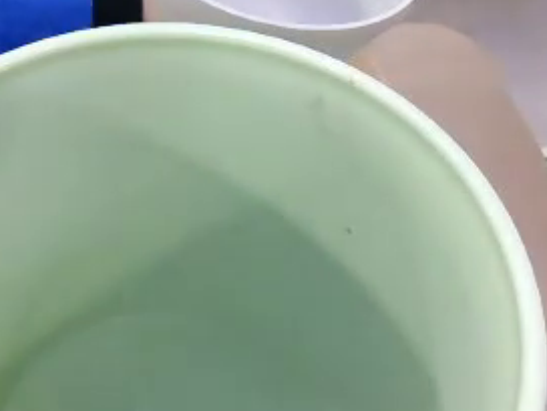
More than 60 in between the camera and pixel <503, 61>?
Yes

how far away is pixel <491, 5> from the camera in this shot
Tell me briefly.
77.9 in.

Can you measure pixel <503, 61> to pixel <312, 21>? Answer in a sentence.
My estimate is 66.6 in.

the depth at pixel <312, 21>? Answer in a sentence.
It's about 11.4 in away.

Estimate the distance between the camera and pixel <539, 266>. Answer in a sentence.
Its depth is about 18.9 in.

How distant is pixel <539, 266> from pixel <491, 5>? Tell me briefly.
Best guess: 66.1 in.

